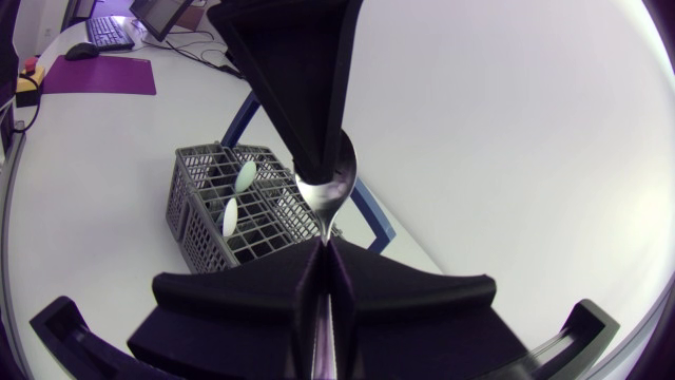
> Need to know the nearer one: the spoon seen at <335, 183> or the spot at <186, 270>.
spoon seen at <335, 183>
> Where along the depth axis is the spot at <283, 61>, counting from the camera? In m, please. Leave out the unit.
0.076
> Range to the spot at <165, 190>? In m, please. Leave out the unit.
0.313
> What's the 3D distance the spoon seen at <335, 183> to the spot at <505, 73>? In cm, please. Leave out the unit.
69.0
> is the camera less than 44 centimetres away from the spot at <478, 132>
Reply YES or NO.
NO.
